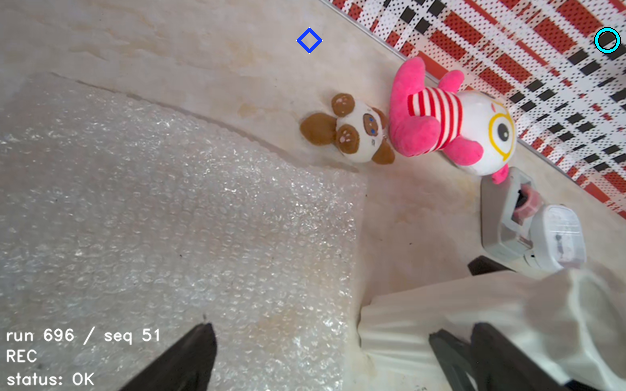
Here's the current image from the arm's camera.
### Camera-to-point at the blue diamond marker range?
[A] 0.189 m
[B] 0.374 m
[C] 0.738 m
B

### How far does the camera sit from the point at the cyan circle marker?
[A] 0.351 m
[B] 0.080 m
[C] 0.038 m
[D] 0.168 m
A

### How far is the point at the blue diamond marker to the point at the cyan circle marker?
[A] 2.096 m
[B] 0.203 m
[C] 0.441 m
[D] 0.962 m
C

